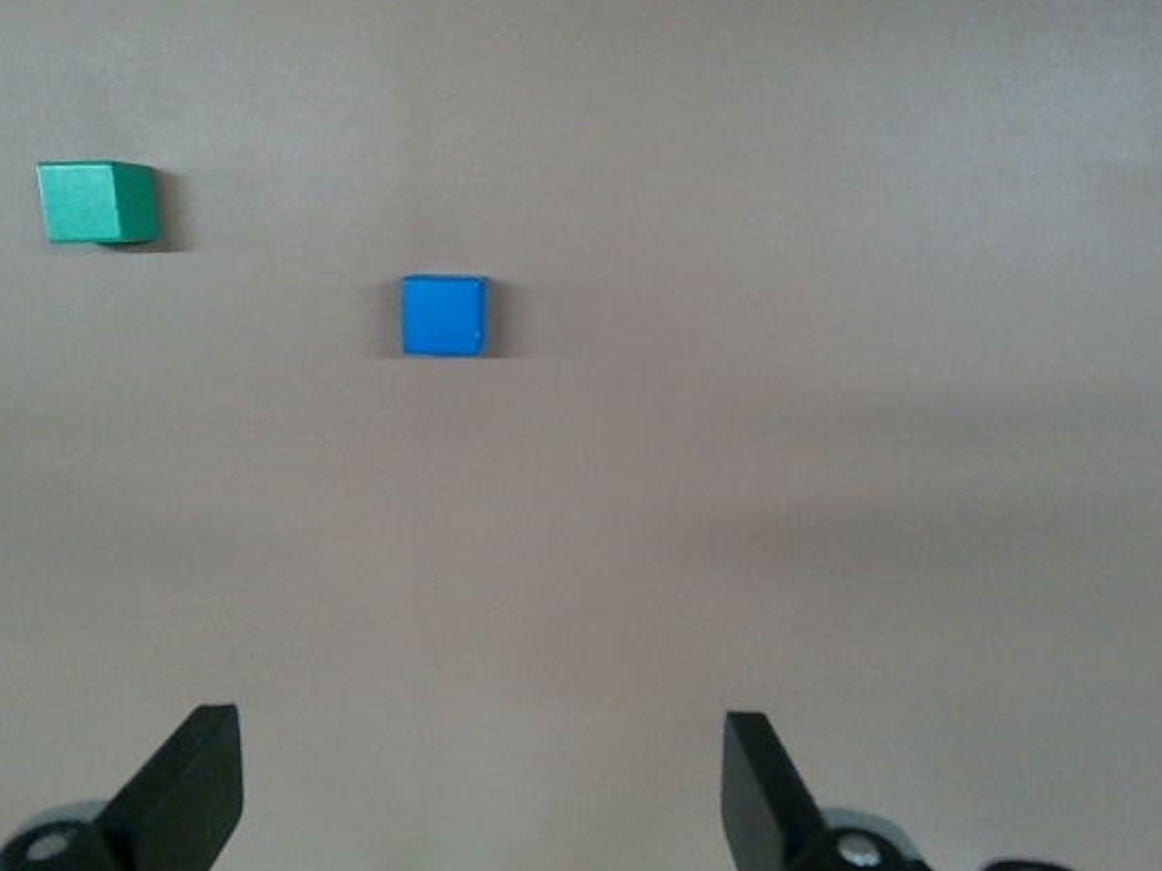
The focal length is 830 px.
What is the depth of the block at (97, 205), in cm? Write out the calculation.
Actual span ≈ 5.0 cm
Opposite edges: (97, 160), (97, 243)
Apparent span = 243 − 160 = 83 px
Depth = focal length × actual span / apparent span = 830 × 5.0 / 83 = 50.0 cm
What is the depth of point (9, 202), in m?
0.561
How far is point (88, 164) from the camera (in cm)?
50.5
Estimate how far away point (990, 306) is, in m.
0.567
